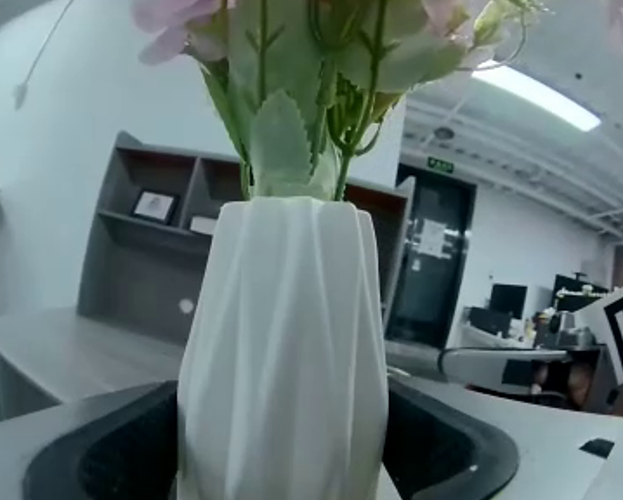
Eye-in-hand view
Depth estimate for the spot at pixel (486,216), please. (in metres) It's 3.412 m away.
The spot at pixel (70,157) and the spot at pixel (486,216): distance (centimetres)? My estimate is 433.1 cm.
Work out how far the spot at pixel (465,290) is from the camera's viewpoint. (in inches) Its depth is about 132.3 in.
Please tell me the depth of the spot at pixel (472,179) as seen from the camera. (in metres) Somewhere near 3.317 m.
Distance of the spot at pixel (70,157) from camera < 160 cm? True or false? True
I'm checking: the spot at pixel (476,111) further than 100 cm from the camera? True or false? True
